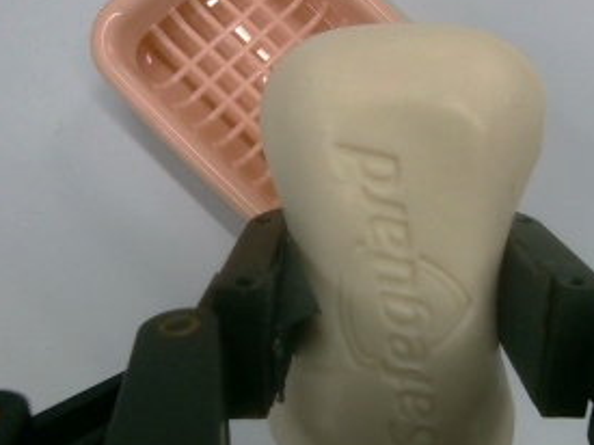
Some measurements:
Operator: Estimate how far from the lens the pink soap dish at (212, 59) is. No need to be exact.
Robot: 173 mm.
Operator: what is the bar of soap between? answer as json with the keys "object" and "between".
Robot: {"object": "bar of soap", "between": "gripper jaws"}
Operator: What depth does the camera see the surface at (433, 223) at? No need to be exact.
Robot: 79 mm.
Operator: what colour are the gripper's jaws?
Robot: black or dark grey
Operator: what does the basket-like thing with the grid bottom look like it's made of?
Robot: it looks like it's made of shiny plastic.
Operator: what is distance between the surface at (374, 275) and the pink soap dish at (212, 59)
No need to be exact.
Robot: 122 mm.
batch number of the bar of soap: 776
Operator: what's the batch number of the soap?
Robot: the soap's batch number is 776.
